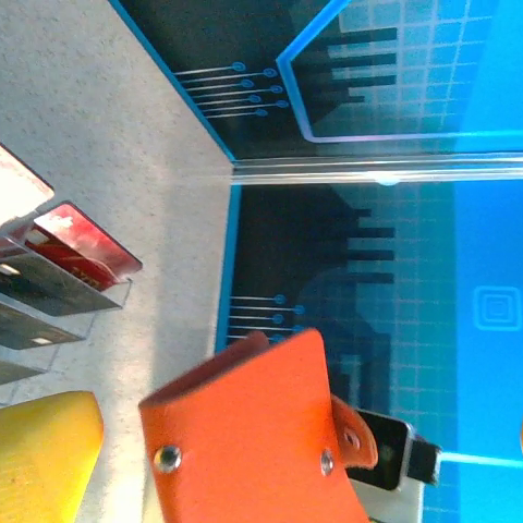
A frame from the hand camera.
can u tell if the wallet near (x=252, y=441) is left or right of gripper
left
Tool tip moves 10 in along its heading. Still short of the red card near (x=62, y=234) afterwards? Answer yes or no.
No.
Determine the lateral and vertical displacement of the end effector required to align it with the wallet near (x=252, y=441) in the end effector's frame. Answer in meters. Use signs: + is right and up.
(-0.017, -0.035)
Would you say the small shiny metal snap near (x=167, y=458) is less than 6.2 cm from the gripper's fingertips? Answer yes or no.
Yes.
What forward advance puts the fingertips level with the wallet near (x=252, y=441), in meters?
0.022
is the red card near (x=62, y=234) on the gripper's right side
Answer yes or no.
No.
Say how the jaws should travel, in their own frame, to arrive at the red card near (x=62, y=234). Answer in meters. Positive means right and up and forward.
(-0.146, -0.026, 0.157)
